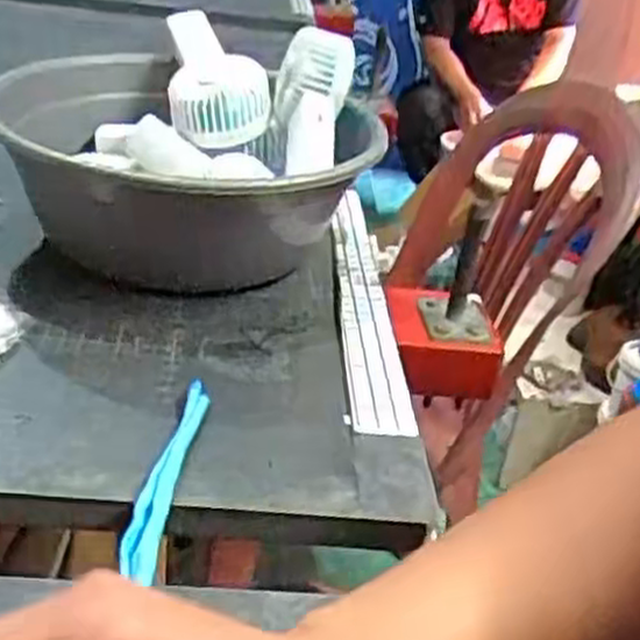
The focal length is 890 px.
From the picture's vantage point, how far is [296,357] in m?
0.487

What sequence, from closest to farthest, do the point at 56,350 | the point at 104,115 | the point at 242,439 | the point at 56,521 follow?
the point at 56,521 < the point at 242,439 < the point at 56,350 < the point at 104,115

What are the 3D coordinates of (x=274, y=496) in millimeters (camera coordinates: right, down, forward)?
(-20, 77, 383)

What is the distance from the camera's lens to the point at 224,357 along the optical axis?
1.563ft

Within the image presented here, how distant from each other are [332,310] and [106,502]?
20.4cm

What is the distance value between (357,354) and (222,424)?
11.2 cm

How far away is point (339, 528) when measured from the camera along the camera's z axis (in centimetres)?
38.0

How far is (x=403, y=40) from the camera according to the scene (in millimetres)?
2687

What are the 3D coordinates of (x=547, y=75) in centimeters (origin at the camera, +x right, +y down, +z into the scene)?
(62.4, -67.1, 252.6)

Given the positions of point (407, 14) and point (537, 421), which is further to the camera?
point (407, 14)

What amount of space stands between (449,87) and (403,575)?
7.160 ft

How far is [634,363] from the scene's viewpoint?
149.5 centimetres

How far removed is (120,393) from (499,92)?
2.088m

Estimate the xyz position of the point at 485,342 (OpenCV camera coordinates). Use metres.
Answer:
(0.105, 0.015, 0.572)

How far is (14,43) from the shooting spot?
1.198m

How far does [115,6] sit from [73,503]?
1.013 metres

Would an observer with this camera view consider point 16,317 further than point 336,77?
No

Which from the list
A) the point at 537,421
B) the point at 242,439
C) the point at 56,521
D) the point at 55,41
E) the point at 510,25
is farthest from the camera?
the point at 510,25

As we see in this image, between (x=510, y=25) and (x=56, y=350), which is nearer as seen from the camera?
(x=56, y=350)

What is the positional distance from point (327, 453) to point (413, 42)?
247.2cm

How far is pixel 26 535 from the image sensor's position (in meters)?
0.366

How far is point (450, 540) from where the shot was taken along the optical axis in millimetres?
317

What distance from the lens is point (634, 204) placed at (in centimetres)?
94.8
